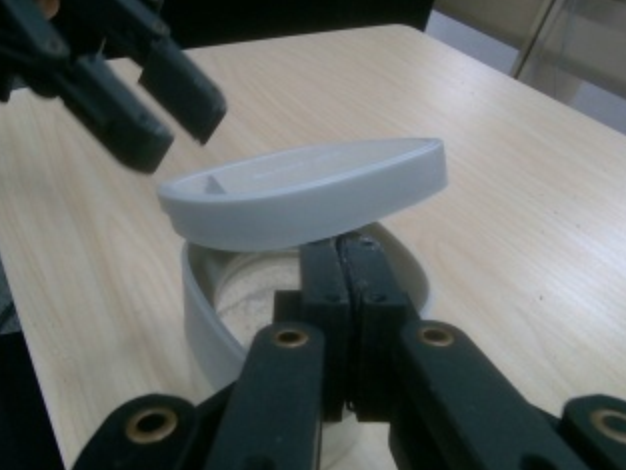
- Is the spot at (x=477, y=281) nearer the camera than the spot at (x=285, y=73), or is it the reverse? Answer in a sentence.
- The closer one is the spot at (x=477, y=281).
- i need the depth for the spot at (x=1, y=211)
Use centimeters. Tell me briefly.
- Roughly 27.9 centimetres.
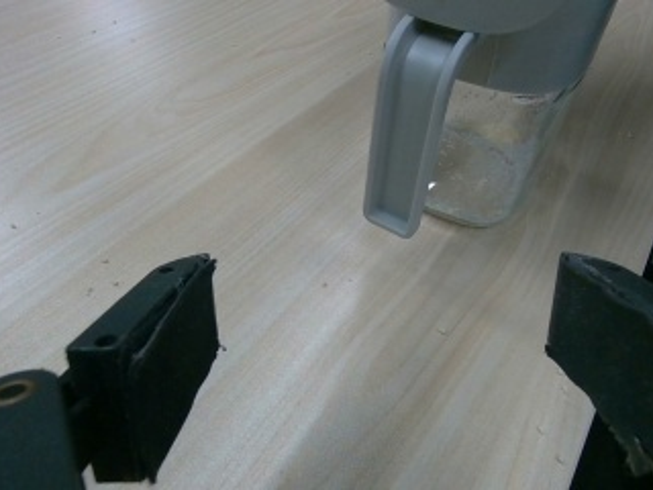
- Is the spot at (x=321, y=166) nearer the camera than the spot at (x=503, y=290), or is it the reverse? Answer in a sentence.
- The closer one is the spot at (x=503, y=290).
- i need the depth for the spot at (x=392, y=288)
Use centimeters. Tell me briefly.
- Roughly 17.7 centimetres.
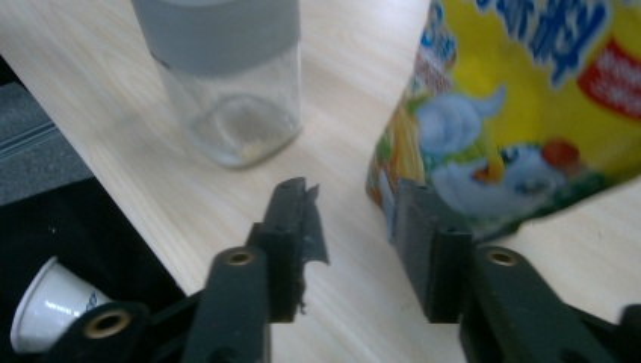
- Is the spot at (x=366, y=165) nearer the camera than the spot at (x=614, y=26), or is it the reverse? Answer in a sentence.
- The closer one is the spot at (x=614, y=26).
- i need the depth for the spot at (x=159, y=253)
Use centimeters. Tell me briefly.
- Roughly 17.3 centimetres.
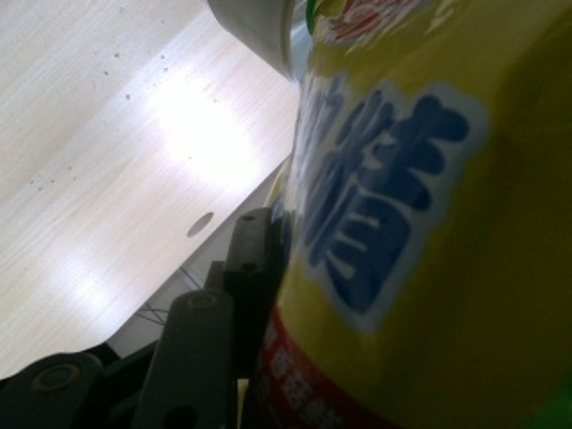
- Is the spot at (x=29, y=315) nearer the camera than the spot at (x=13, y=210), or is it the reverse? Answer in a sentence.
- The closer one is the spot at (x=13, y=210).
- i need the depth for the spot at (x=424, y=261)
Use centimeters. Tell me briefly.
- Roughly 5.3 centimetres.
